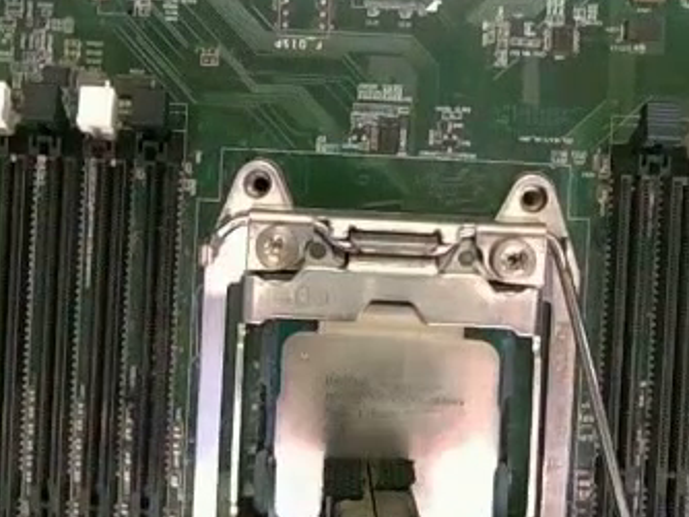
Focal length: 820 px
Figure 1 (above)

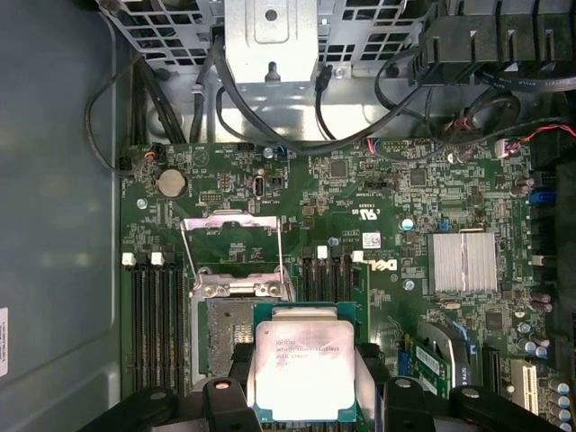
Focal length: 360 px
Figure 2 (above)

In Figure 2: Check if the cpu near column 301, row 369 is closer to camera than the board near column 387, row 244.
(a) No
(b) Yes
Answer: (b)
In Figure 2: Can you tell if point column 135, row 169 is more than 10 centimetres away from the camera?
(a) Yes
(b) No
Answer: (a)
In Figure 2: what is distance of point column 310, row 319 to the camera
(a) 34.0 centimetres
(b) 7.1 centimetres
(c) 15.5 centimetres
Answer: (c)
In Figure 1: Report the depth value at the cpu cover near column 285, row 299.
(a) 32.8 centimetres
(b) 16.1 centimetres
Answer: (b)
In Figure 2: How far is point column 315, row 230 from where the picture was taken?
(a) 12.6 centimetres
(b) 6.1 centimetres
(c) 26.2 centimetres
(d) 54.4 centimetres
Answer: (c)
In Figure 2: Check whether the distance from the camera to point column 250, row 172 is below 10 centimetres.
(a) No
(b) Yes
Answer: (a)
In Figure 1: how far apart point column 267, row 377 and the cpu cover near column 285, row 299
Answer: 1.8 centimetres
